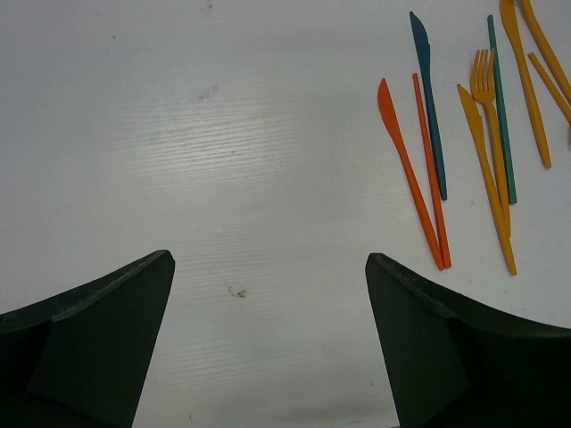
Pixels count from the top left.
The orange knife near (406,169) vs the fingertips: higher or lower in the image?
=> higher
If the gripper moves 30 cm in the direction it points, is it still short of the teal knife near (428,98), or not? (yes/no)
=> no
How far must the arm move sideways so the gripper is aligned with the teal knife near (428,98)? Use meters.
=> 0.14 m right
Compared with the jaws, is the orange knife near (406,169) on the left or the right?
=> right
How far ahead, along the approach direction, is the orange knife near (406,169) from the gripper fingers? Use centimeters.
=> around 16 cm
